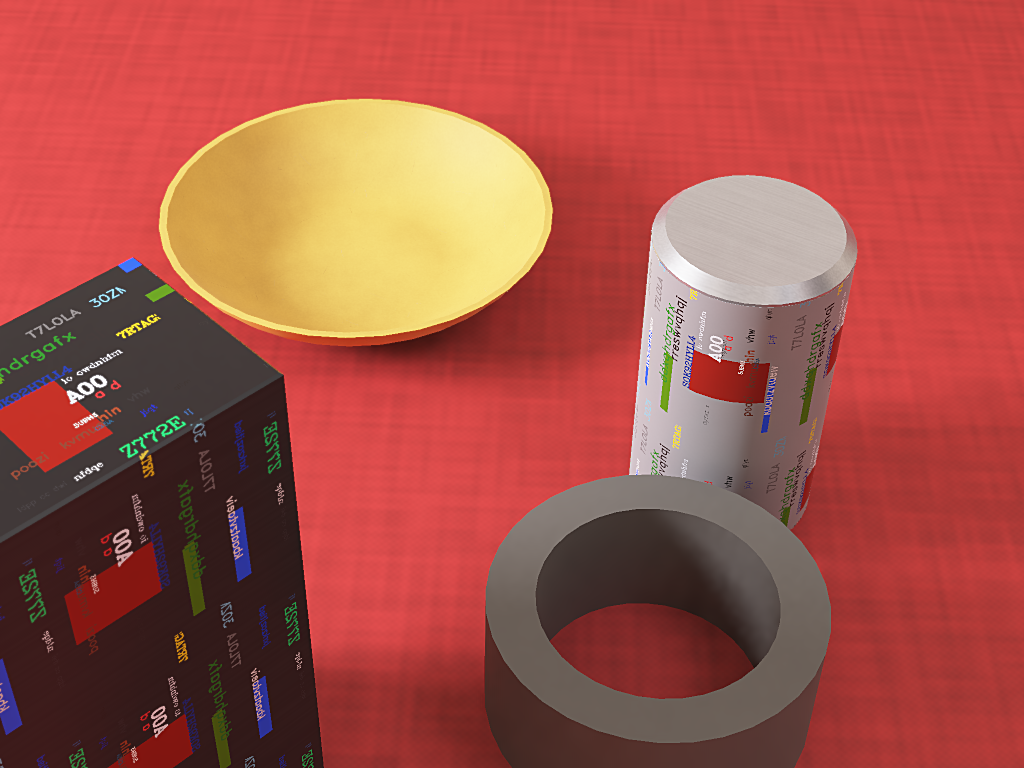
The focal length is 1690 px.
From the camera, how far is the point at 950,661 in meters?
0.569

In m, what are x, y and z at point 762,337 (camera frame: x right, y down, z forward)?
(0.078, -0.015, 0.529)

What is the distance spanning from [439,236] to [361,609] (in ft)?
0.668

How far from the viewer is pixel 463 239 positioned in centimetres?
72.4

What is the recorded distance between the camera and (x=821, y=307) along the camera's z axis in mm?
529

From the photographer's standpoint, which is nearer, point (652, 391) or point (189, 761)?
point (189, 761)

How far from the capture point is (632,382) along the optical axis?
66.7cm

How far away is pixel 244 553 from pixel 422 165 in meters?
0.340

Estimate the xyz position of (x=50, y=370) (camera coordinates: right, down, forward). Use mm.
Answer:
(-112, -3, 412)

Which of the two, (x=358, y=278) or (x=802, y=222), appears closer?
(x=802, y=222)

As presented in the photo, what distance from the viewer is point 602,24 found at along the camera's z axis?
2.833 feet

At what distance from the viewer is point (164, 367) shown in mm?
413

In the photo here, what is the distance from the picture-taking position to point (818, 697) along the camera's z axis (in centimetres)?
55.7

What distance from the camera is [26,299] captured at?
27.47 inches

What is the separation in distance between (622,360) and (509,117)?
6.94 inches

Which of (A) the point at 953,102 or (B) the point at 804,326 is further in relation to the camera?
(A) the point at 953,102

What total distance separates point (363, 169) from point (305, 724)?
31.3 cm
